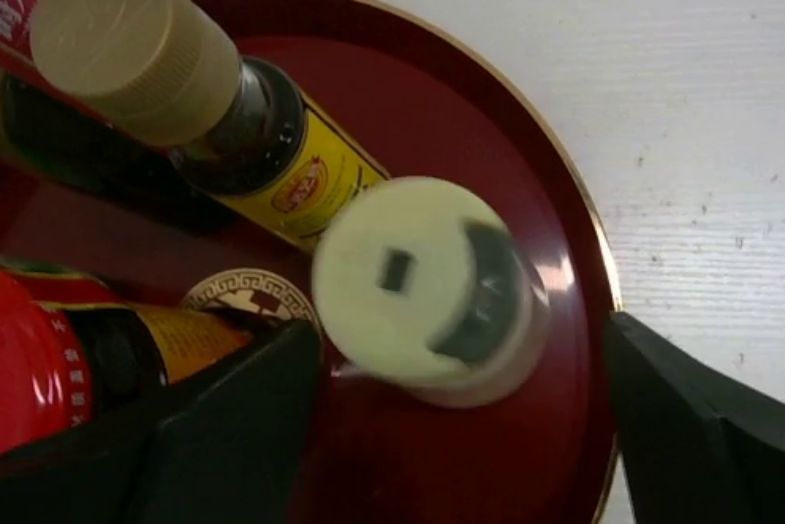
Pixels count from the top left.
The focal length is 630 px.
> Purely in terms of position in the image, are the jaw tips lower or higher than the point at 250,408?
higher
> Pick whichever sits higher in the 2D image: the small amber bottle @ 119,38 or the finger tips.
the small amber bottle @ 119,38
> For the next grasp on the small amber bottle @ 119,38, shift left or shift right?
left
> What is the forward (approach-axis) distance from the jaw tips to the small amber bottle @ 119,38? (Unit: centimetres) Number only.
1.7
